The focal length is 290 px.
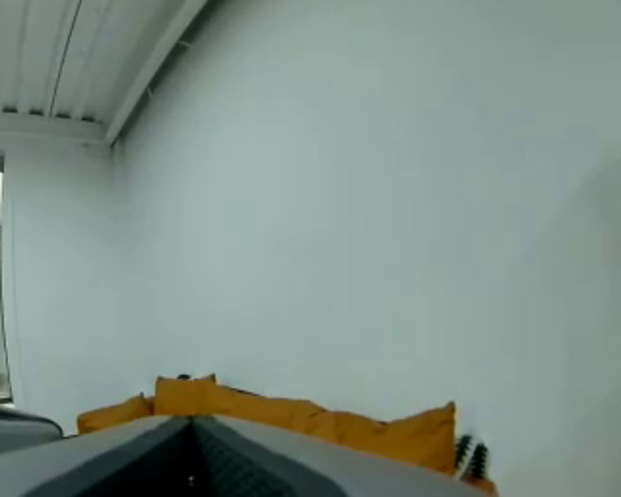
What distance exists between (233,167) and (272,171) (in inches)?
10.11

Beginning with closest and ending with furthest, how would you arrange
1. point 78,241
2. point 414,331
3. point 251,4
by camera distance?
point 414,331 → point 251,4 → point 78,241

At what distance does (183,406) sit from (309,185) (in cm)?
117.5

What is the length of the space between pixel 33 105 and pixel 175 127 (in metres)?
1.449

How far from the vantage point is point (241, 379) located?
1.245 metres

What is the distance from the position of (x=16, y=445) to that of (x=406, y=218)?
0.942 metres

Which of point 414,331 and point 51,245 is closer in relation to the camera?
point 414,331

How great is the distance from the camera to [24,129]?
1.575m

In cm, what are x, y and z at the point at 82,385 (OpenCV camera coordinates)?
(-167.5, 108.9, 164.0)

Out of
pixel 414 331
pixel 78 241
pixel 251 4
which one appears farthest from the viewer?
pixel 78 241

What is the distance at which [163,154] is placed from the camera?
1.722 m

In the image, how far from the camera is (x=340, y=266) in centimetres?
101.6

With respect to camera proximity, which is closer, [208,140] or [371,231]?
[371,231]

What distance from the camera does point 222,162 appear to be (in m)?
1.405

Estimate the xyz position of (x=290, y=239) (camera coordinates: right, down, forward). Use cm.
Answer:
(-7.6, -3.4, 114.8)

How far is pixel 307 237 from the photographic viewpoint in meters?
1.103

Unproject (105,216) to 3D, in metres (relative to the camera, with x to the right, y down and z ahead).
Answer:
(-1.749, -0.312, 2.123)

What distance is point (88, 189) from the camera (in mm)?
2050

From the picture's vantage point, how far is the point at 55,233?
1.752m

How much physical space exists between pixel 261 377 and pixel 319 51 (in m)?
1.341

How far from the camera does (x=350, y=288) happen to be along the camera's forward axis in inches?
39.04

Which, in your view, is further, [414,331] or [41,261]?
[41,261]

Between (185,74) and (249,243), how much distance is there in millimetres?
1251
